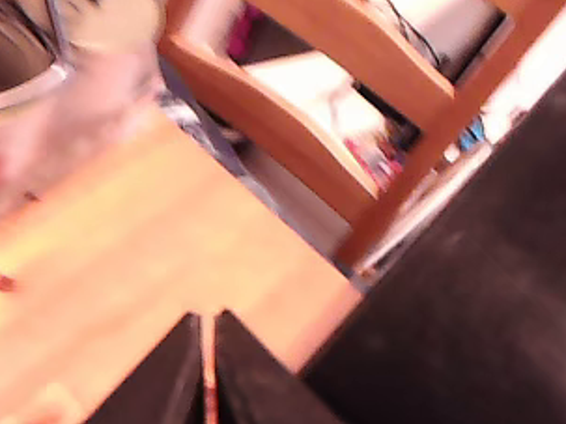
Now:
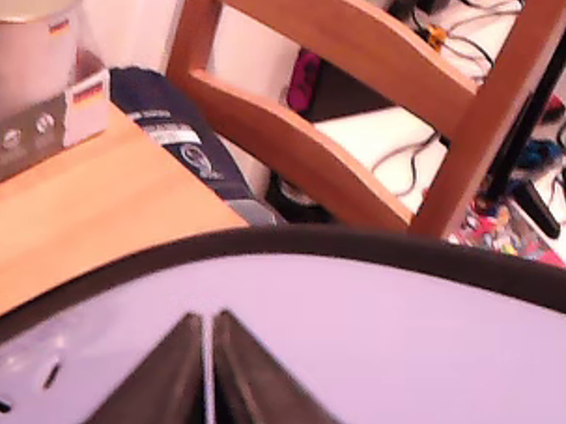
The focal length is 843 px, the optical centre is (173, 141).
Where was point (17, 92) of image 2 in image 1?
[95, 107]
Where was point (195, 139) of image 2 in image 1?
[193, 116]
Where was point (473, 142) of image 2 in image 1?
[445, 136]
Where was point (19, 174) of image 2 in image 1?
[77, 174]
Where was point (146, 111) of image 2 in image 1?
hidden
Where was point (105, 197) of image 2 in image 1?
[157, 196]
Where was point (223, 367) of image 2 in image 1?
on the gripper
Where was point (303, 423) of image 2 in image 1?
on the gripper
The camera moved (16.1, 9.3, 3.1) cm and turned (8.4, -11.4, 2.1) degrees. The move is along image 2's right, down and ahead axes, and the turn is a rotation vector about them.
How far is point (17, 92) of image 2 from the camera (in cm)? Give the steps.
Match in image 1: (95, 107)
Lens distortion: small
Without the rotation = (95, 107) rotated by (-8.4, 11.4, -2.1) degrees = (265, 231)
Disparity in x = 265 - 17 = 248 px
Pixels from centre = 265 - 173 = 92 px
Depth = (focal length * move right - pixels from centre * move ahead) / disparity = (843 * 16.1 - 92 * 3.1) / 248 = (13572.3 - 285.2) / 248 = 13287.1 / 248 = 53.6 cm
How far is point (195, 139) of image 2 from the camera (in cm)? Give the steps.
Match in image 1: (193, 116)
Lens distortion: small
Without the rotation = (193, 116) rotated by (-8.4, 11.4, -2.1) degrees = (366, 237)
Disparity in x = 366 - 195 = 171 px
Pixels from centre = 366 - 173 = 193 px
Depth = (focal length * move right - pixels from centre * move ahead) / disparity = (843 * 16.1 - 193 * 3.1) / 171 = (13572.3 - 598.3) / 171 = 12974 / 171 = 75.9 cm
